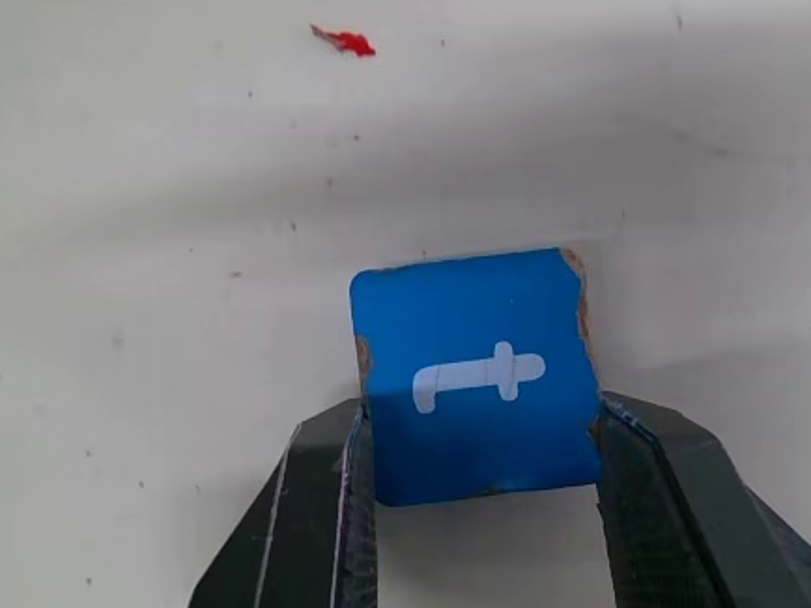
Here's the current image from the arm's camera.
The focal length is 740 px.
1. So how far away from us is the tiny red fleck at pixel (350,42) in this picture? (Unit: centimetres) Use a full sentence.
Along the camera's viewing axis, the tiny red fleck at pixel (350,42) is 11.6 centimetres out.
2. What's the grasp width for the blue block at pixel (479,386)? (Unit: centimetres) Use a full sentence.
To fit around the blue block at pixel (479,386), the fingers should spread 3.0 centimetres.
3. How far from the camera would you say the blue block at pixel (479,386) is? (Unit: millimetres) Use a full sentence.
The blue block at pixel (479,386) appears at a camera distance of 95 millimetres.
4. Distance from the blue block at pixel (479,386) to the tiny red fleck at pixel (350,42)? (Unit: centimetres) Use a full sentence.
The estimated distance from the blue block at pixel (479,386) to the tiny red fleck at pixel (350,42) is 6.1 centimetres.
